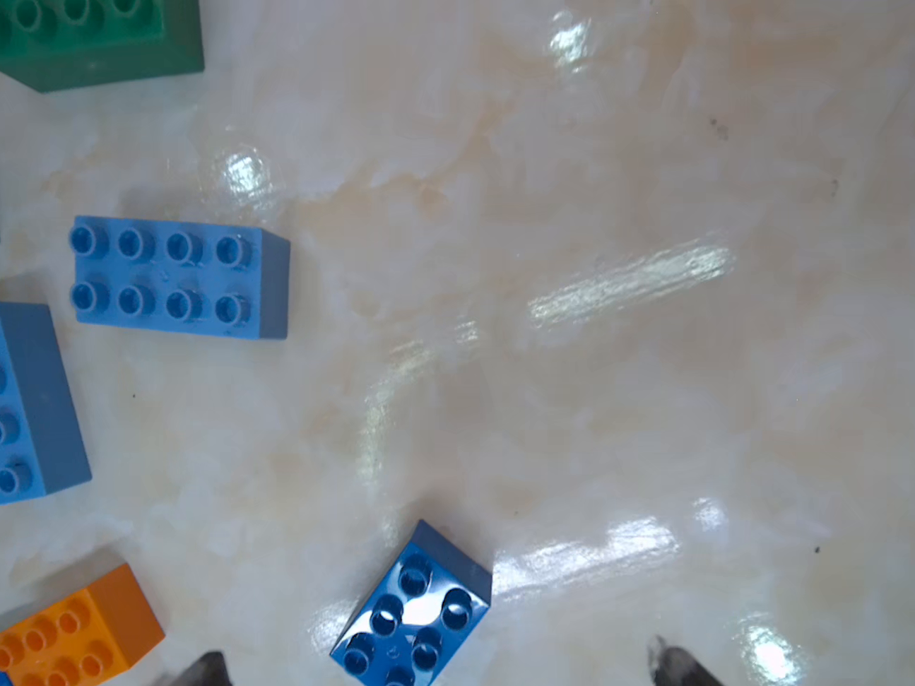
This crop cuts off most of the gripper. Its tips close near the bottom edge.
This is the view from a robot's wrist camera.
For the fingertips to be even with the small dark blue brick near (412, 615), the arm must advance 0.047 m.
Measured sideways from the fingers, the position of the small dark blue brick near (412, 615) is 0.009 m left.
